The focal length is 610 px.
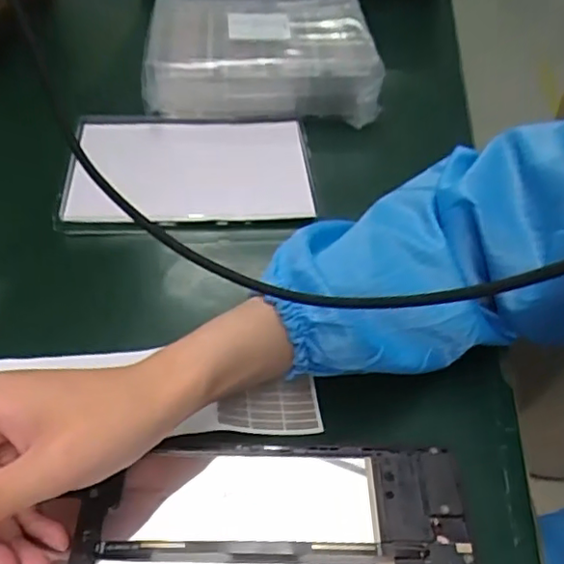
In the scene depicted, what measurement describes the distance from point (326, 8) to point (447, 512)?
55.7cm

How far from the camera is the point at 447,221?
0.371 m

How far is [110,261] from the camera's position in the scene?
46.9 centimetres

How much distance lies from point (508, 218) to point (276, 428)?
0.593 feet

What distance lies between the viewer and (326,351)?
336 mm

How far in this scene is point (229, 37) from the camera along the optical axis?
655 millimetres

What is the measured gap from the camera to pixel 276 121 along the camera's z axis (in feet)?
2.024

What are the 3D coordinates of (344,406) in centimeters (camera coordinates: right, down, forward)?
(4.0, 7.9, 37.7)

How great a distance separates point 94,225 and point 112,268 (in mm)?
44

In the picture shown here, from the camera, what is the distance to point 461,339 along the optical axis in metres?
0.372

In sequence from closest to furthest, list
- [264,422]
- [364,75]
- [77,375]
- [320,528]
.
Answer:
1. [77,375]
2. [320,528]
3. [264,422]
4. [364,75]

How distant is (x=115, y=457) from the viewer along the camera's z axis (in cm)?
25.8

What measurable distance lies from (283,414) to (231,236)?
0.590 feet

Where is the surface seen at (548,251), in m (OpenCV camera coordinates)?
(0.148, -0.015, 0.348)

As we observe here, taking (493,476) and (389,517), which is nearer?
(389,517)

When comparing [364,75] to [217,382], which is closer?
[217,382]

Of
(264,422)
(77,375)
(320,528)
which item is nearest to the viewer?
(77,375)

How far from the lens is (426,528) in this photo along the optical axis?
0.280 m

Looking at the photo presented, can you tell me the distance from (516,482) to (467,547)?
0.256ft

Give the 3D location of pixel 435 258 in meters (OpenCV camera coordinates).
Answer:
(0.091, -0.012, 0.368)

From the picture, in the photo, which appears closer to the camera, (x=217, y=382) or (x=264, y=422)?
(x=217, y=382)

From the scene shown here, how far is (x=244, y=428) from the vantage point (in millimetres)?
346

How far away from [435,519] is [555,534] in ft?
0.997
